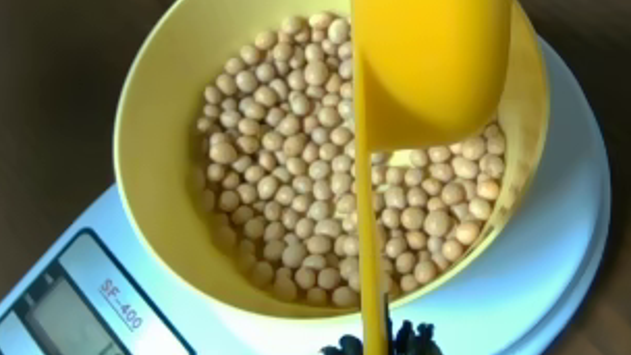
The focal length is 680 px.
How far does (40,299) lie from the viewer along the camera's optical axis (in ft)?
0.830

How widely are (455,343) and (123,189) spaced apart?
0.339ft

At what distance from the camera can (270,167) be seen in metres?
0.212

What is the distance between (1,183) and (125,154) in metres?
0.136

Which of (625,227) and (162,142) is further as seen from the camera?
(625,227)

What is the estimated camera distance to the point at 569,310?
203mm

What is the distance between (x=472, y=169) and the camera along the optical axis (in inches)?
7.89

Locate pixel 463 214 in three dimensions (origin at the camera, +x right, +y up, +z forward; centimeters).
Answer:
(4.4, -1.1, 19.5)

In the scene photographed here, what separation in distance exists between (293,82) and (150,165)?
2.12 inches

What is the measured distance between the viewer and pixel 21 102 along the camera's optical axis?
0.313 m

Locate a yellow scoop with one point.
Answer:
[432, 1]

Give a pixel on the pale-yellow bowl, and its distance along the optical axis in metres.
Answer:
(156, 104), 0.204 metres

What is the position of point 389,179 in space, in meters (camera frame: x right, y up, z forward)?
(0.023, -0.001, 0.205)

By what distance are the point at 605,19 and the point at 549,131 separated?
0.083 metres

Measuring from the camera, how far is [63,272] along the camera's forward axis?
0.830ft

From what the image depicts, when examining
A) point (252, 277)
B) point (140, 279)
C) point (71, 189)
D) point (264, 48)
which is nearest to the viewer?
point (252, 277)

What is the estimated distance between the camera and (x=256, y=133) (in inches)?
8.44

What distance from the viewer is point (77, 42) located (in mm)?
318

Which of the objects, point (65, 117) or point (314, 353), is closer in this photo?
point (314, 353)
